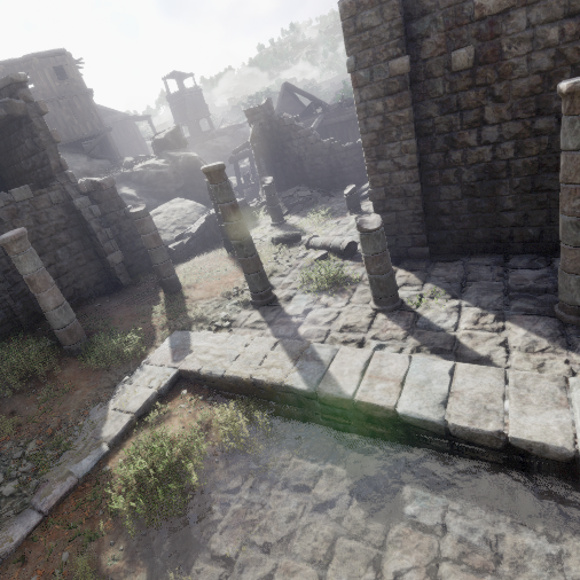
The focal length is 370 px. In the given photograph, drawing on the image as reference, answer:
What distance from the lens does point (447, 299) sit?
8.33 metres

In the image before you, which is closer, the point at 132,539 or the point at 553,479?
the point at 553,479

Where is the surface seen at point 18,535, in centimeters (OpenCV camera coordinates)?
(-404, 363, 552)

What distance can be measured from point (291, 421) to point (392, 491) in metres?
2.05

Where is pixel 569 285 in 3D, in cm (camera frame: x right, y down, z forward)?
(469, -10, 644)

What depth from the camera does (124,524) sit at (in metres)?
5.63

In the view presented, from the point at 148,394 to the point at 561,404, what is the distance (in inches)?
271

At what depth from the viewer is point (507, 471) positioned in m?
5.07

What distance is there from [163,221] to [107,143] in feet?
52.6

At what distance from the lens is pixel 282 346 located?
300 inches

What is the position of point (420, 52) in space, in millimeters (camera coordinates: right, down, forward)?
(2889, -5320, 7984)

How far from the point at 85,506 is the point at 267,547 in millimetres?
3084

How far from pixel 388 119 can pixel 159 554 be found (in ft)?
31.0

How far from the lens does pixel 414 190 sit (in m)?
9.38

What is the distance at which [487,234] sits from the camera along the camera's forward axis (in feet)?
31.2

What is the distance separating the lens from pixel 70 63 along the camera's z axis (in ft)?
81.7

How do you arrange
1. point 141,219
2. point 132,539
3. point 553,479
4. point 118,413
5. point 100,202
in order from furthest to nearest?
point 100,202, point 141,219, point 118,413, point 132,539, point 553,479

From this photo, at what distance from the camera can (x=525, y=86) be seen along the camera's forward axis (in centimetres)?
759

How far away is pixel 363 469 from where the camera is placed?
5.57 metres

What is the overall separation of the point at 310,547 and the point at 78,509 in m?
3.74

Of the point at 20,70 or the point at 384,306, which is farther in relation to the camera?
the point at 20,70

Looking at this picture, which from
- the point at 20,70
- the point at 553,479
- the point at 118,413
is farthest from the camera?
the point at 20,70

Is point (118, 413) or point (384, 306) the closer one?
point (118, 413)
